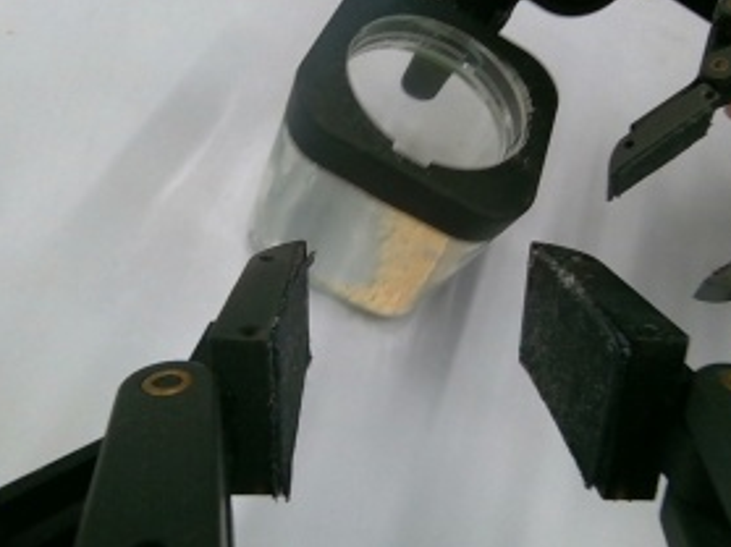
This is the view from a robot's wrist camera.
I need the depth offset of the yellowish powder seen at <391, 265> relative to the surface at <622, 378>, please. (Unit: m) 0.114 metres
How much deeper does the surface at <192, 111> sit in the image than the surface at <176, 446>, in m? 0.168 metres
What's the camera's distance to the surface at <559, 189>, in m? 0.285 metres
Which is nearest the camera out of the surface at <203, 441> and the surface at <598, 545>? The surface at <203, 441>
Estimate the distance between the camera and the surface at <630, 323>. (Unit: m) 0.076 metres
